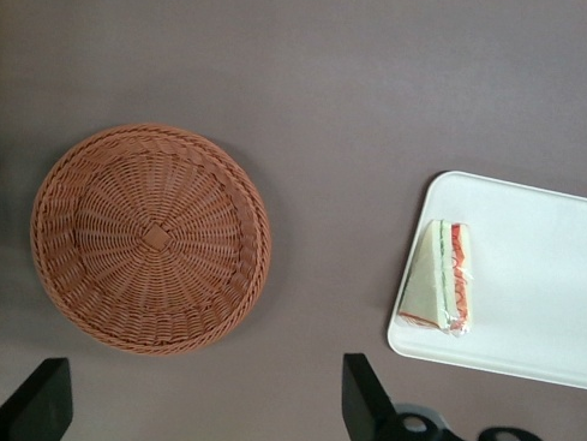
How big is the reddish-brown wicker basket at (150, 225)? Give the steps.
True size ≈ 29.3 cm
Edges: (65, 154), (236, 324)
Apparent size = √((236 - 65)² + (324 - 154)²) = 241 px
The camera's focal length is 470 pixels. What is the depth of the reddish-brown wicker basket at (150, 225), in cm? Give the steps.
Depth = focal length × true size / apparent size = 470 × 29.3 / 241 = 57.1 cm
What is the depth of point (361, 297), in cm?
64.4
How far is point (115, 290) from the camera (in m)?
0.62
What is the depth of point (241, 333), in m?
0.66
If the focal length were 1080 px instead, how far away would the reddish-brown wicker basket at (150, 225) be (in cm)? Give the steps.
Depth = focal length × true size / apparent size = 1080 × 29.3 / 241 = 131.3 cm
